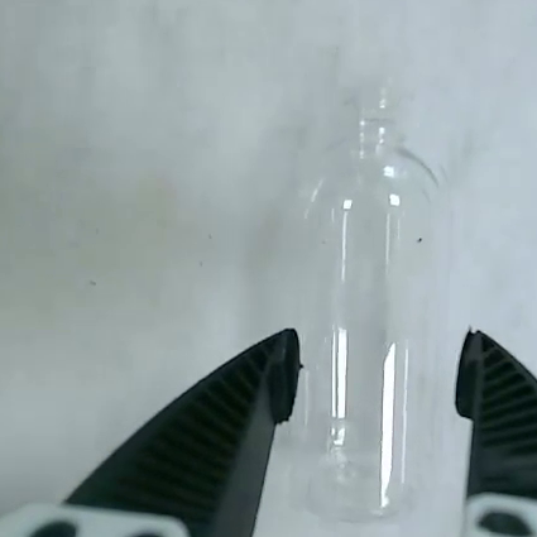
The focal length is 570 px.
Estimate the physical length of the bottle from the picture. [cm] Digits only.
13.8

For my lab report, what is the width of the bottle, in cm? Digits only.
4.4

